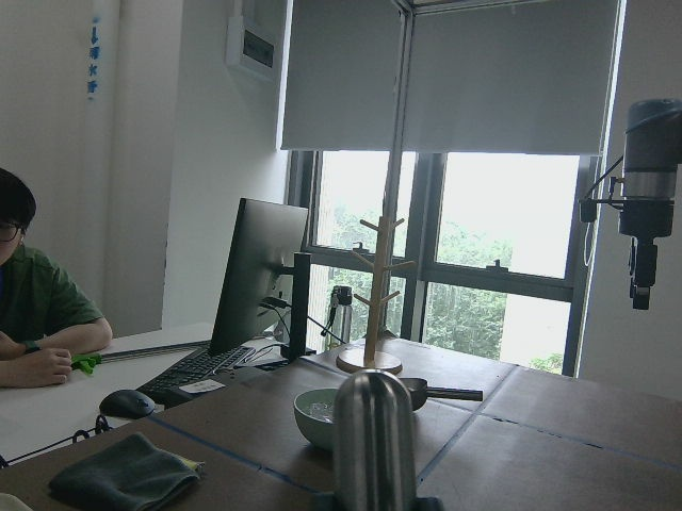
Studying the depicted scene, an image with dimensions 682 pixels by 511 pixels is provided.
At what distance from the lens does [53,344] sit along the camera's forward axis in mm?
1258

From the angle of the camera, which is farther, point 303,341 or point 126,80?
point 126,80

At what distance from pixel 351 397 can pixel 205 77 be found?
8.675 ft

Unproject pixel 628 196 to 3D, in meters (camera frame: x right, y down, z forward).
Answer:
(0.441, -0.096, 0.762)

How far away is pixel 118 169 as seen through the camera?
252.5cm

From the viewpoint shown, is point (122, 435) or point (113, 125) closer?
point (122, 435)

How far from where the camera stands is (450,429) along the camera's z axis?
0.817m

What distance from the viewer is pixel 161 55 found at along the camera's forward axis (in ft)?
7.826

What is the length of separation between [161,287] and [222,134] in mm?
882

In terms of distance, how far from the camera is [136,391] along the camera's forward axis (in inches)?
41.65

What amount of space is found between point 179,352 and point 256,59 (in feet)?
6.477

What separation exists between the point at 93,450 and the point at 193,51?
2232mm

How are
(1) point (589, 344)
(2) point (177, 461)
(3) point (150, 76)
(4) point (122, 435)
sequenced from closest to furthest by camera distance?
(2) point (177, 461), (4) point (122, 435), (1) point (589, 344), (3) point (150, 76)

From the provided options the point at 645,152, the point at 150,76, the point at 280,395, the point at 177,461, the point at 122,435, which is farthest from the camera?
the point at 150,76

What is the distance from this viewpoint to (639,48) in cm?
211.6

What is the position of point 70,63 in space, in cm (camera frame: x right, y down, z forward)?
(-135.4, -97.8, 247.1)

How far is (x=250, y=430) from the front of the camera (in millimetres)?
744

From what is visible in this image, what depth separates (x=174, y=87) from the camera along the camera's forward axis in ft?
7.715

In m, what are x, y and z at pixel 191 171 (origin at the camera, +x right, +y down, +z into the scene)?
(-0.757, -0.437, 2.499)

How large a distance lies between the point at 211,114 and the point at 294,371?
1.919m

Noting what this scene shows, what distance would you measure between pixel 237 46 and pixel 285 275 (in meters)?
1.835

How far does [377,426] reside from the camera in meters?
0.151

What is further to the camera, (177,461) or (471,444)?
(471,444)
